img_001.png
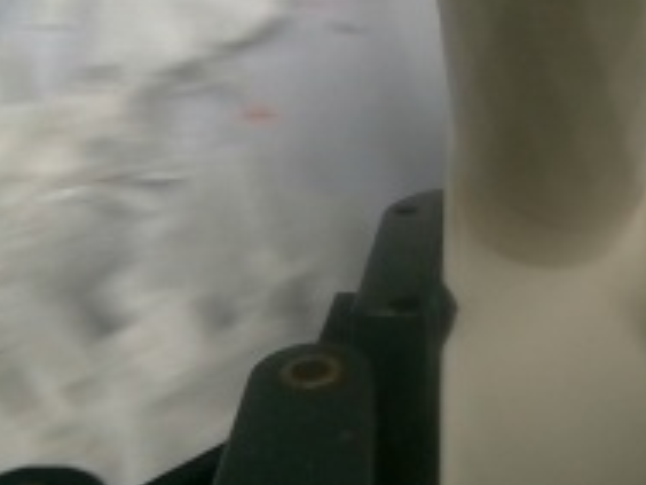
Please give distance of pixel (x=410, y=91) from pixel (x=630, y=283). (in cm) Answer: 9.9cm
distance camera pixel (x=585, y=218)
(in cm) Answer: 8.7cm
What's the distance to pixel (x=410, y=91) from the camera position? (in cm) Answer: 17.4cm
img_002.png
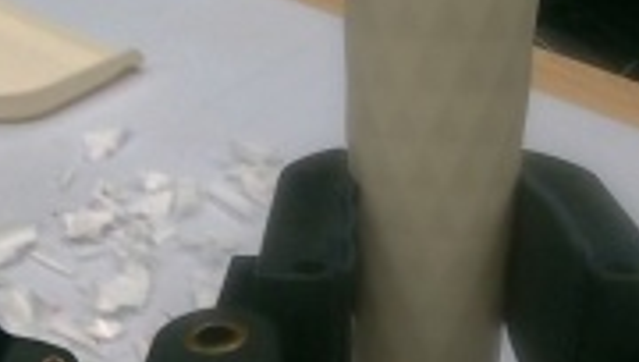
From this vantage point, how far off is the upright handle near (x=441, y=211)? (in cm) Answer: 9.0cm
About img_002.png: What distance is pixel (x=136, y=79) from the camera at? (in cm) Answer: 48.2cm
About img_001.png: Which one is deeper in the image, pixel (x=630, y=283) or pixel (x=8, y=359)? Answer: pixel (x=8, y=359)
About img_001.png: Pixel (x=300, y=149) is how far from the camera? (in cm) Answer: 16.0cm
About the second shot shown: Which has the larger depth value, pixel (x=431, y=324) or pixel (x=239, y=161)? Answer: pixel (x=239, y=161)
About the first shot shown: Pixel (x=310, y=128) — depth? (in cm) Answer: 16.3cm
